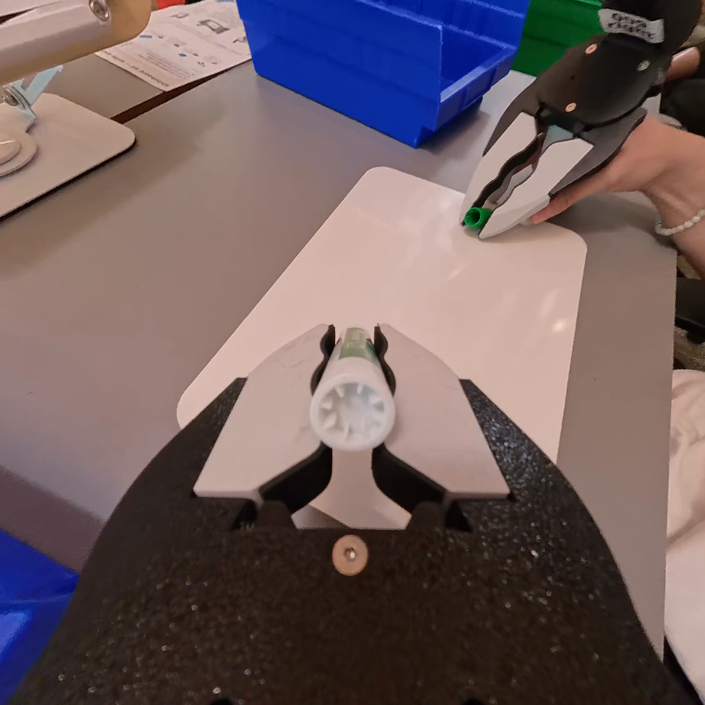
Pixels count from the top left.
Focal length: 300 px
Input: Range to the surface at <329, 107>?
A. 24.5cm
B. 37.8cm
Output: B. 37.8cm
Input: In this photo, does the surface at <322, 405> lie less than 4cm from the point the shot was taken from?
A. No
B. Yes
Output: A. No
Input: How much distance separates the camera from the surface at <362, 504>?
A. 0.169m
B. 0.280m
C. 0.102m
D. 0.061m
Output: A. 0.169m
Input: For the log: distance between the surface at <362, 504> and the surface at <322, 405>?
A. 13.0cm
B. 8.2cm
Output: A. 13.0cm
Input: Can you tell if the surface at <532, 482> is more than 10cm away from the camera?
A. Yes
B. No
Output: B. No
